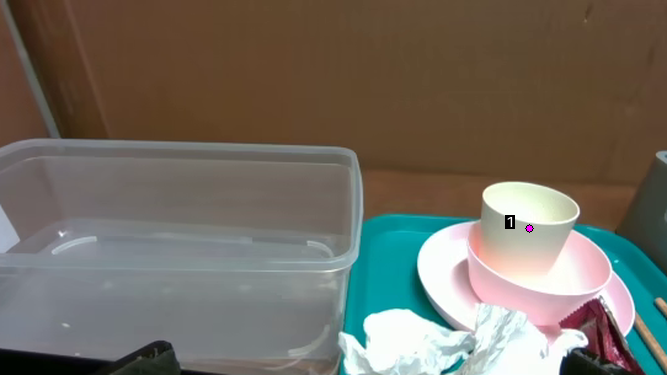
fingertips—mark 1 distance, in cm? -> ~24.0 cm
